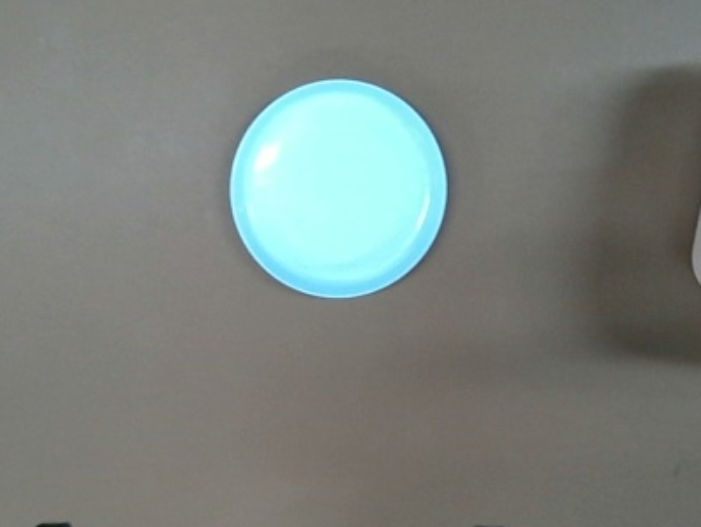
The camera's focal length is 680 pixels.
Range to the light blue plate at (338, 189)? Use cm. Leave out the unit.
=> 60.2
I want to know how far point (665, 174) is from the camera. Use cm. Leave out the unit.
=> 61.3
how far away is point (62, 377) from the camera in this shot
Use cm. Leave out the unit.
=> 62.5
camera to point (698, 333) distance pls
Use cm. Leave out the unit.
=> 63.0
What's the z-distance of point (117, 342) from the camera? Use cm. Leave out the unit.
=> 62.2
